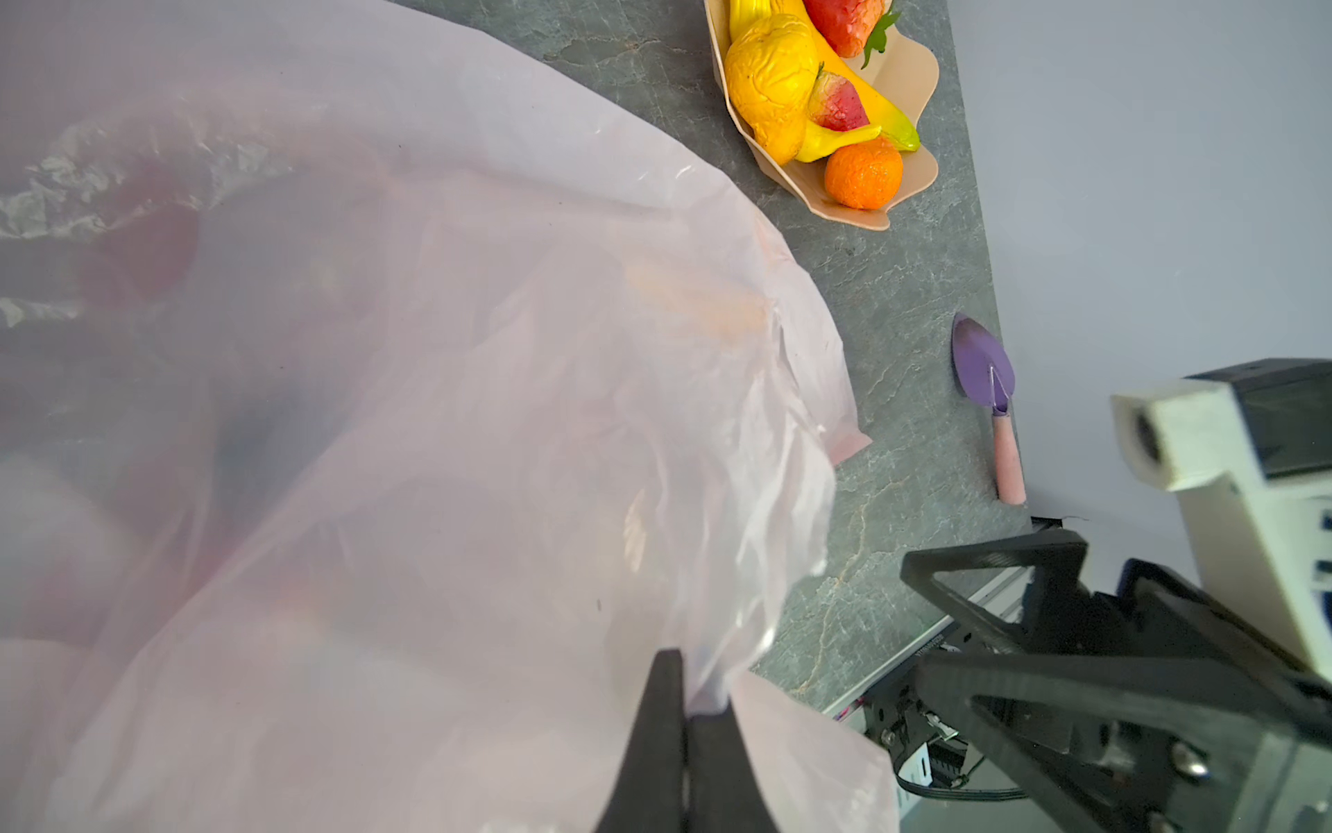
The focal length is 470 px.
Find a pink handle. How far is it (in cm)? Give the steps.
Pixel: (1006, 443)
Edge pixels: (1000, 415), (1014, 505)
Size in pixels = √((1014 − 1000)² + (505 − 415)²) = 91 px
Real size ≈ 10.1 cm
Depth = focal length × real size / size in pixels = 470 × 10.1 / 91 = 52.2 cm
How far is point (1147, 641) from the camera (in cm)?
15.6
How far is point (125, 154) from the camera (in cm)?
18.1
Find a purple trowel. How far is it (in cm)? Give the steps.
Pixel: (982, 366)
Edge pixels: (965, 316), (1024, 485)
Size in pixels = √((1024 − 965)² + (485 − 316)²) = 179 px
Real size ≈ 19.9 cm
Depth = focal length × real size / size in pixels = 470 × 19.9 / 179 = 52.3 cm
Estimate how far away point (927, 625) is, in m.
0.46
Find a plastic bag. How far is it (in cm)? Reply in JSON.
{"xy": [293, 325], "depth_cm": 20.8}
